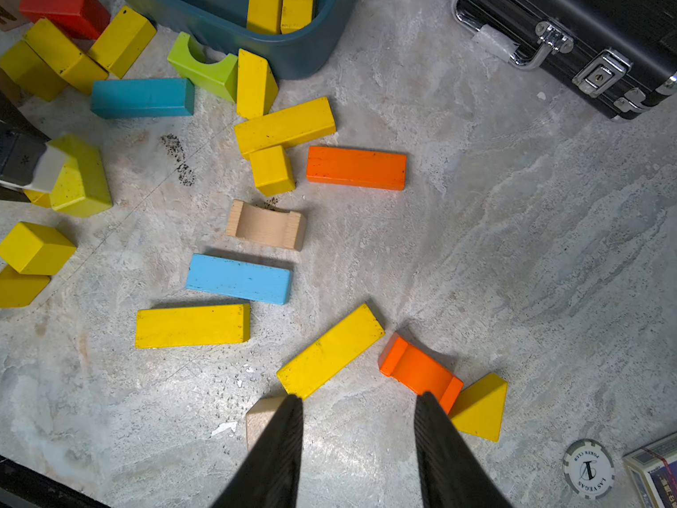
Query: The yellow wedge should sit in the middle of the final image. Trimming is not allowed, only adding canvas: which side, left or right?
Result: right
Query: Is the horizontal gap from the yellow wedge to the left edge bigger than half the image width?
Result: yes
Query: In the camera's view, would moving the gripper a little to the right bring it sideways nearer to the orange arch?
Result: yes
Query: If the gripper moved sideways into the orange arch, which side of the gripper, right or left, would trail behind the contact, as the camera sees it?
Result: left
